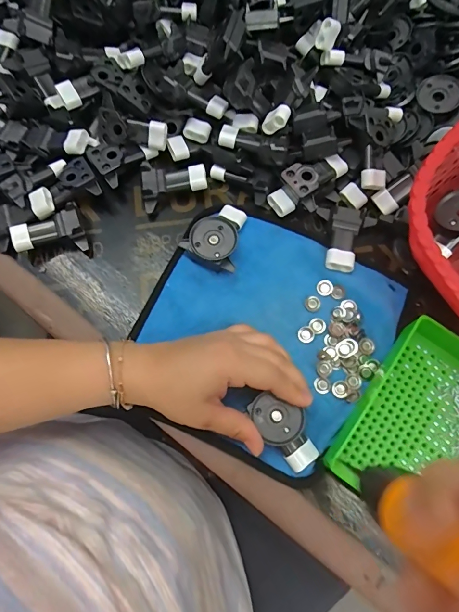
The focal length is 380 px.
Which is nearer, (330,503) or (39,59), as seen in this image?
(330,503)

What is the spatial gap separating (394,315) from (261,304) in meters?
0.121

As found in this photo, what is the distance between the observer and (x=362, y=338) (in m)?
0.337

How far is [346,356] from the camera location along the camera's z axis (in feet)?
1.097

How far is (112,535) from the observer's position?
0.274 m

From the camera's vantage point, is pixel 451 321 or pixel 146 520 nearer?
pixel 146 520

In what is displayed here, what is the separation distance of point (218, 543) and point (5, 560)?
0.656ft

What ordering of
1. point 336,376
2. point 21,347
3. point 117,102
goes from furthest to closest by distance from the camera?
point 117,102, point 336,376, point 21,347

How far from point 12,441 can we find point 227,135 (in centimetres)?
33.7

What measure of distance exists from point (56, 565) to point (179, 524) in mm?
106

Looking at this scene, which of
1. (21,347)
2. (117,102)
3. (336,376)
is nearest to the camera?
(21,347)

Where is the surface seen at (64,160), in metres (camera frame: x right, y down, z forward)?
(-0.162, -0.142, 0.373)

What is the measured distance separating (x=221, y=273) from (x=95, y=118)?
20.7 centimetres

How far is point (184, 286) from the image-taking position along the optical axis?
358 millimetres

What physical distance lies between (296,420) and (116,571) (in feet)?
0.532

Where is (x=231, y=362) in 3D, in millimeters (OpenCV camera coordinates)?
(2, 41, 273)

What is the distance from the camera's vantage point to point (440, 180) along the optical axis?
0.334 meters

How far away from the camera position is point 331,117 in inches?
14.20

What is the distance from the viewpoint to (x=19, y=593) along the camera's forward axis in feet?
0.665

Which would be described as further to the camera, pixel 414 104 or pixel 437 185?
pixel 414 104

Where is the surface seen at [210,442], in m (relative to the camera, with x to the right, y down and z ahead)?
(-0.015, 0.110, 0.305)

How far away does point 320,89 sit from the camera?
39.6cm

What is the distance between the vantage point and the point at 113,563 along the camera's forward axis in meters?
0.259
